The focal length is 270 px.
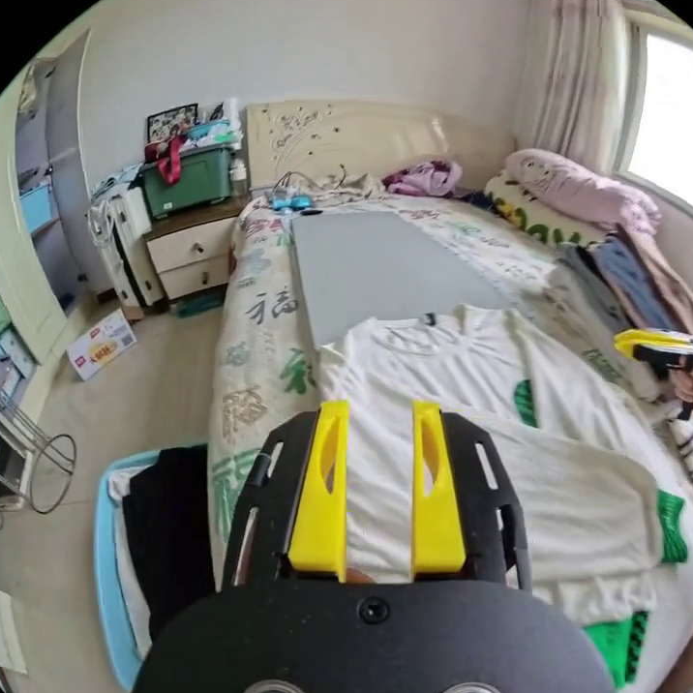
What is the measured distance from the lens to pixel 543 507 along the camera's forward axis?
24.6 cm

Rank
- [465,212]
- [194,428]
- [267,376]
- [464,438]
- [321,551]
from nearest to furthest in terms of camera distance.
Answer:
[321,551]
[464,438]
[267,376]
[194,428]
[465,212]

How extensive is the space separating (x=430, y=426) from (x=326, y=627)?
0.077m

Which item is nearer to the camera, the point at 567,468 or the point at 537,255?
the point at 567,468

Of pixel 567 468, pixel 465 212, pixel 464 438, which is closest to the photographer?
pixel 464 438

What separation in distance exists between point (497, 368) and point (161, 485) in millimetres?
777

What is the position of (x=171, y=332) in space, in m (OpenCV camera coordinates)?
(-1.123, -0.130, 1.579)

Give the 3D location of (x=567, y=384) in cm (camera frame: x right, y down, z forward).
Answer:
(42.3, 5.6, 40.8)

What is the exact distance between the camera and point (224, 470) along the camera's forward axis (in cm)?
35.5

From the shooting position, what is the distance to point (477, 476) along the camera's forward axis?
72 millimetres

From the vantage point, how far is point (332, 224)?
1164mm

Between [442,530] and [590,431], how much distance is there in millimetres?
480

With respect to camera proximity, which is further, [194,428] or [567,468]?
[194,428]

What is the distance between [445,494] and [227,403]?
1.523ft

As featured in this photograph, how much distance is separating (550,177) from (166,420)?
7.866 ft

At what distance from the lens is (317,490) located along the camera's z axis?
74 millimetres

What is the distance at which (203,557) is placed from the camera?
1.280 feet

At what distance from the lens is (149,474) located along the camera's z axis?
0.532 m

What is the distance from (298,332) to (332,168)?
1.806 metres

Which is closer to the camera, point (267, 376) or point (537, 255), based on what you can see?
point (267, 376)

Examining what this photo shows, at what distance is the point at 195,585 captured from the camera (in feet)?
1.154

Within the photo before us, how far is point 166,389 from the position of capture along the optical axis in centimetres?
122.9

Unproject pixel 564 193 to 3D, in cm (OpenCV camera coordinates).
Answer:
(116.5, -94.0, 109.9)
